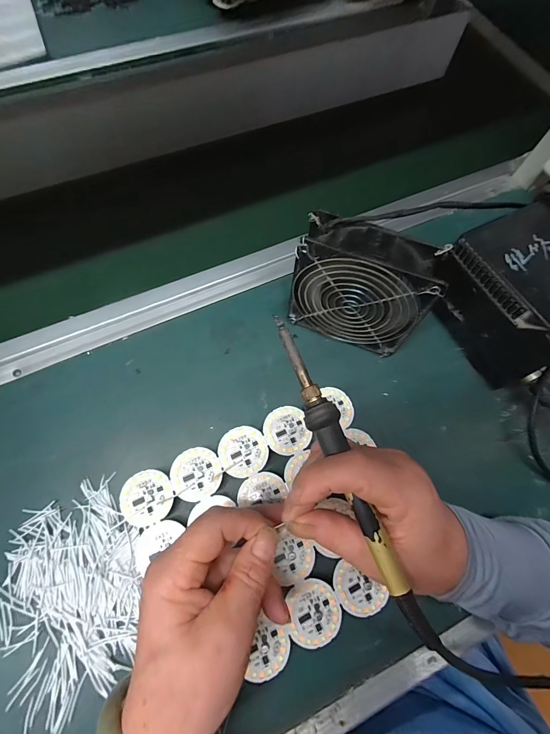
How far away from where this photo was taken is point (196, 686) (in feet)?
0.512

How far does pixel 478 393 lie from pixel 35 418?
1.471ft

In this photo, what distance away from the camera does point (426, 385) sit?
13.05 inches

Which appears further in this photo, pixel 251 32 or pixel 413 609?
pixel 251 32

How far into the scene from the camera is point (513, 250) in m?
0.295

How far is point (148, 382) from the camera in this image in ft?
1.084

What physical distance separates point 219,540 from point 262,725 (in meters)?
0.176

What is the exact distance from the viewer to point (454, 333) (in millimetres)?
350

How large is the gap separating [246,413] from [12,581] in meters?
0.237

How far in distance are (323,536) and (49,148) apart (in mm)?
527

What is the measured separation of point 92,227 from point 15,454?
0.357 metres

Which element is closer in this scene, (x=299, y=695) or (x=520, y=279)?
(x=299, y=695)

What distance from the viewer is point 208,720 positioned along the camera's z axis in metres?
0.158

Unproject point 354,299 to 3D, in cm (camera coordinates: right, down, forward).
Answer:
(7.1, -6.0, 28.7)

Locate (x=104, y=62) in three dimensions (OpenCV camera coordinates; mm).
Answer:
(-276, -492, 519)

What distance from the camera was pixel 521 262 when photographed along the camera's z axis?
0.289m

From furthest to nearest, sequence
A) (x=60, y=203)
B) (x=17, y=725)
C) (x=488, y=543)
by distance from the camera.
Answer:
(x=60, y=203) > (x=17, y=725) > (x=488, y=543)

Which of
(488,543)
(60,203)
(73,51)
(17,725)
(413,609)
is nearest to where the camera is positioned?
(413,609)

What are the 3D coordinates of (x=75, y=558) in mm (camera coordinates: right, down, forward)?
(-169, 162, 272)

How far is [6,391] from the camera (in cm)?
32.2

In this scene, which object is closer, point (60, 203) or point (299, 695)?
point (299, 695)

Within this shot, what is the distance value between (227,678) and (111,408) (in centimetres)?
24.1

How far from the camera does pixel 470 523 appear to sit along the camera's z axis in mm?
218
